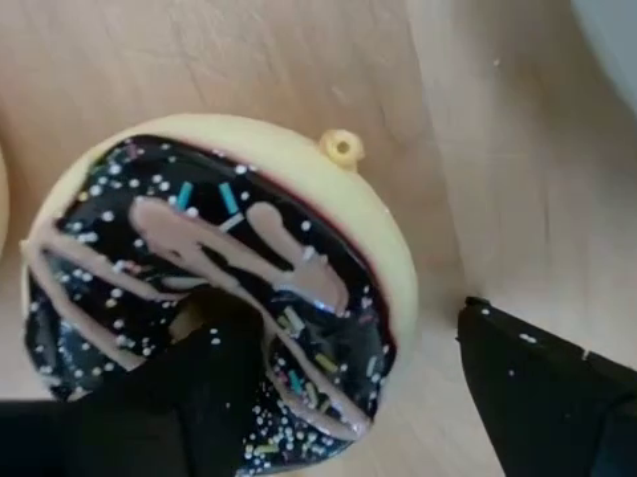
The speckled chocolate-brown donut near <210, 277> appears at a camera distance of 3 inches.
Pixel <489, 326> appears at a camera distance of 3 inches.
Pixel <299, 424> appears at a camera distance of 4 inches.
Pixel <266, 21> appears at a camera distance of 3 inches.
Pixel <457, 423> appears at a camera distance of 5 inches.
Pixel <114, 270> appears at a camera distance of 3 inches.
